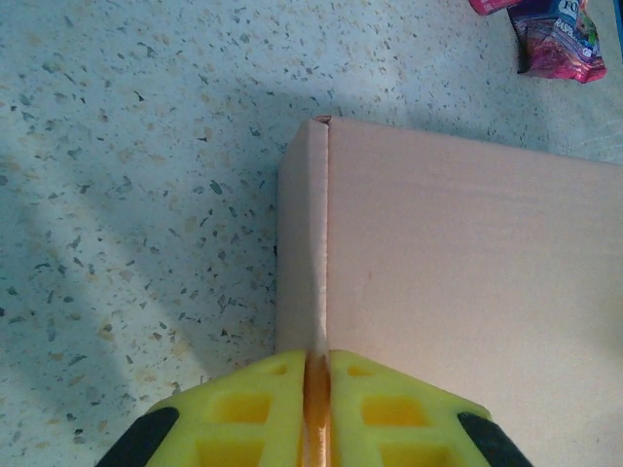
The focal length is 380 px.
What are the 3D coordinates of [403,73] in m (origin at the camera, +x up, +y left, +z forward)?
(0.082, -0.047, 0.194)

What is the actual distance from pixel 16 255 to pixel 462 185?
0.430 ft

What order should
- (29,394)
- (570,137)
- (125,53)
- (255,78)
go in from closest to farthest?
(29,394), (125,53), (255,78), (570,137)

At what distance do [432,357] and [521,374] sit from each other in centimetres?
4.3

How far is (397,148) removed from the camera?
0.12m

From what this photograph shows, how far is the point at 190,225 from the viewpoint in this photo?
0.378 ft

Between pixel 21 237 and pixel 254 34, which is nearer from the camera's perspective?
pixel 21 237

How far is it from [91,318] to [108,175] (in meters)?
0.04

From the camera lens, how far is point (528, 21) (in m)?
0.28

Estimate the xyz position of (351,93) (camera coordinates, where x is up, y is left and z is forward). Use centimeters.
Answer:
(6.2, -1.8, 16.8)

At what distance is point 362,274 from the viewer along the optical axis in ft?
0.36

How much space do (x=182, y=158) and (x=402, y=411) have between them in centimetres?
9.2

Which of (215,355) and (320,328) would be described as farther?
(215,355)

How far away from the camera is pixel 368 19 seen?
0.18 metres

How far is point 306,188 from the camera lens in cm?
10.5

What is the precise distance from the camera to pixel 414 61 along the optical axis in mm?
201

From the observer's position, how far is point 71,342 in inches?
3.65

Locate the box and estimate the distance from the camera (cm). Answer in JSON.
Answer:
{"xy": [467, 272], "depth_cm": 12.8}
